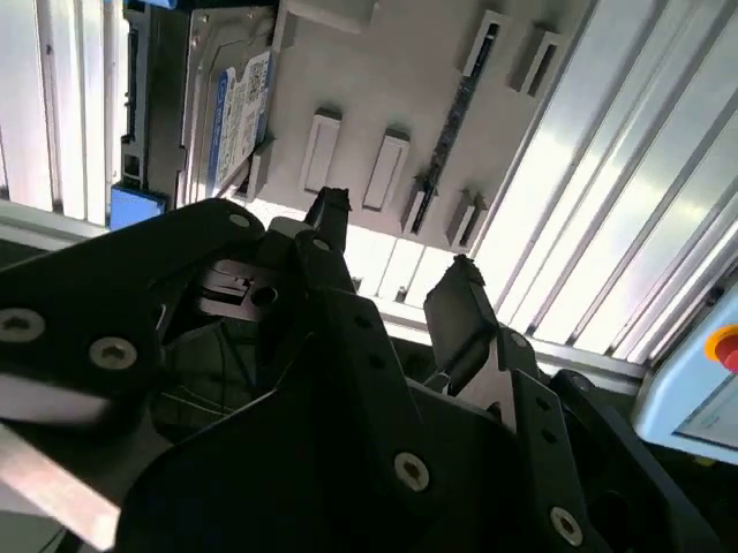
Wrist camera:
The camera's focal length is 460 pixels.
Query: how much further is the holder @ column 381, row 81 than the disk @ column 231, row 105 from the cam
Answer in a sentence.
Result: The holder @ column 381, row 81 is more remote from the camera than the disk @ column 231, row 105 by 7.8cm.
Query: how much further is the spot at pixel column 381, row 172 than the spot at pixel column 332, row 309 from the cam
Answer in a sentence.
Result: The spot at pixel column 381, row 172 is more remote from the camera than the spot at pixel column 332, row 309 by 21.9cm.
Query: how much further is the spot at pixel column 712, row 240 than the spot at pixel column 472, row 311 from the cam
Answer in a sentence.
Result: The spot at pixel column 712, row 240 is more remote from the camera than the spot at pixel column 472, row 311 by 21.1cm.
Query: how much further is the spot at pixel column 599, row 166 than the spot at pixel column 360, row 406 from the cam
Answer in a sentence.
Result: The spot at pixel column 599, row 166 is more remote from the camera than the spot at pixel column 360, row 406 by 24.7cm.
Query: Depth estimate for the spot at pixel column 473, row 330, please. Answer in a sentence.
Result: The spot at pixel column 473, row 330 has a depth from the camera of 12.6cm.
Query: Find the distance between the spot at pixel column 712, row 240 and the disk @ column 231, row 105. Answer in a sentence.
Result: The straight-line distance between the spot at pixel column 712, row 240 and the disk @ column 231, row 105 is 35.3cm.
